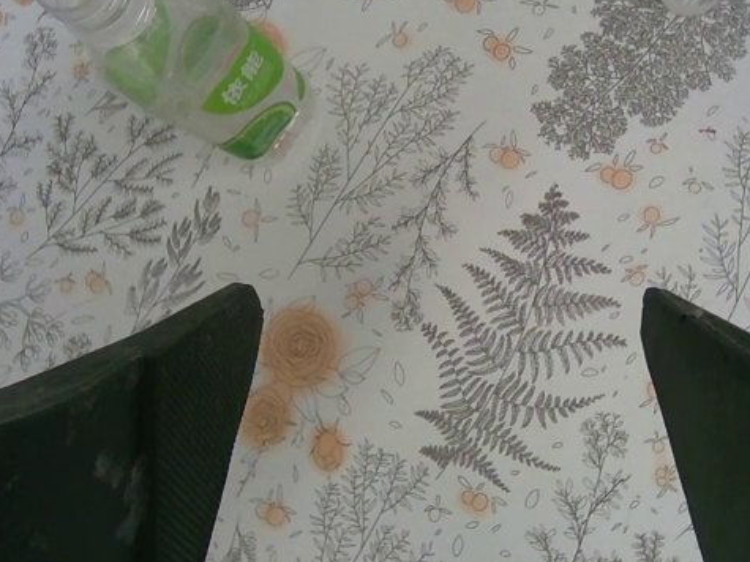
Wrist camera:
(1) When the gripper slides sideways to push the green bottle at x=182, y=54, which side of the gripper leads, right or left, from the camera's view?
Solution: left
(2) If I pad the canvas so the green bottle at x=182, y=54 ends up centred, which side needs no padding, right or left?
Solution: right
